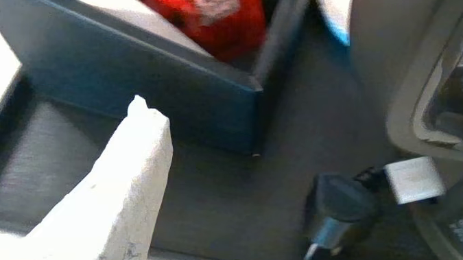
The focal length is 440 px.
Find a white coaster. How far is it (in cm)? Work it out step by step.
Location: (412, 174)
Opposite edges: (391, 185), (438, 174)
Apparent size = √((438 − 391)² + (185 − 174)²) = 48 px
Physical size ≈ 2.1 cm
Depth = focal length × physical size / apparent size = 440 × 2.1 / 48 = 19.2 cm
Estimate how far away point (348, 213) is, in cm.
18.2
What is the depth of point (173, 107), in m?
0.21
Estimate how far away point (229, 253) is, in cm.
19.3
